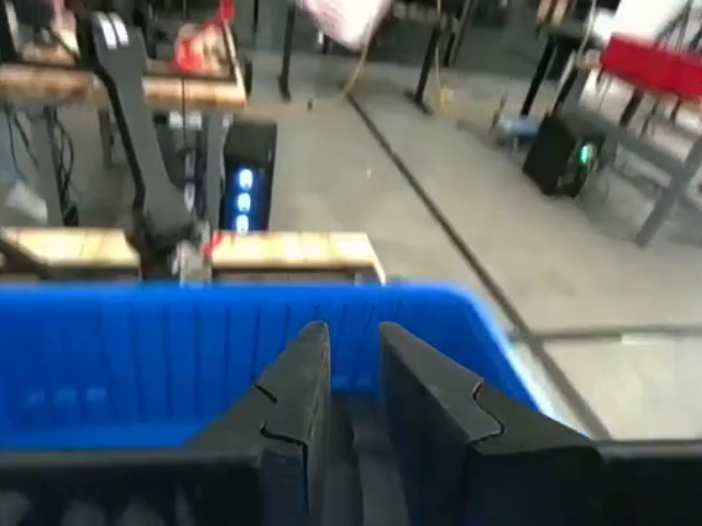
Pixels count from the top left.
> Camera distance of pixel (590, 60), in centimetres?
Depth: 341.5 centimetres.
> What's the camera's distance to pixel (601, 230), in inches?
Approximately 122.8 inches.
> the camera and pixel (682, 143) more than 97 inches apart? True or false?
true
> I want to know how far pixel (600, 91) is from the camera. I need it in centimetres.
354.5 centimetres from the camera.
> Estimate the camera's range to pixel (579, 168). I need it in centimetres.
Estimated at 324.9 centimetres.
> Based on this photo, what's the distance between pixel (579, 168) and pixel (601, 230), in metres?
It's about 0.443 metres.
